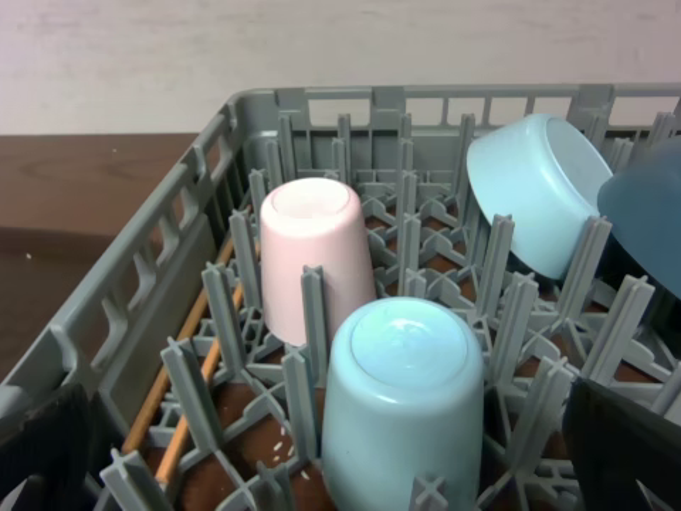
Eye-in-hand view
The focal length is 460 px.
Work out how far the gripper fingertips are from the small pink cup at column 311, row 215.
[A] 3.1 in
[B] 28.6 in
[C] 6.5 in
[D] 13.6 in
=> C
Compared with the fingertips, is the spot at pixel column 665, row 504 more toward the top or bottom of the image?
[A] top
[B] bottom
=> B
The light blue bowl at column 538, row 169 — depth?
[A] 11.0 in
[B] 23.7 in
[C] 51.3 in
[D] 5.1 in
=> A
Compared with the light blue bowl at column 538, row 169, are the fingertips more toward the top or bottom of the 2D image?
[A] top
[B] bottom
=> B
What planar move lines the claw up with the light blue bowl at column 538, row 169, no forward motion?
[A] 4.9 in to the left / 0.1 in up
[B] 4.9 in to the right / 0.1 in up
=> B
